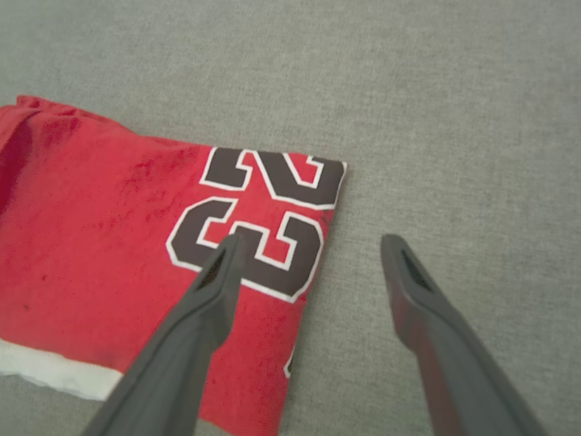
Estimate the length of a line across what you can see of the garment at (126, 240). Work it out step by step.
Actual size ~ 14.9 cm
Edge pixels: (88, 396), (153, 137)
Size in the image = sqrt((153 - 88)**2 + (396 - 137)**2) = 267 px
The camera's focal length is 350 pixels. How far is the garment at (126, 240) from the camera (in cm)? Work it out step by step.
Distance from the camera = focal length * actual size / size in the image = 350 * 14.9 / 267 = 19.5 cm
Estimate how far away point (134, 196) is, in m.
0.19
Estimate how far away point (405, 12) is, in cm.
25.2
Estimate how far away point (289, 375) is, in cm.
16.6
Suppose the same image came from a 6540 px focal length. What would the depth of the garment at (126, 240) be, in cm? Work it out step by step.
Distance from the camera = focal length * actual size / size in the image = 6540 * 14.9 / 267 = 365.0 cm
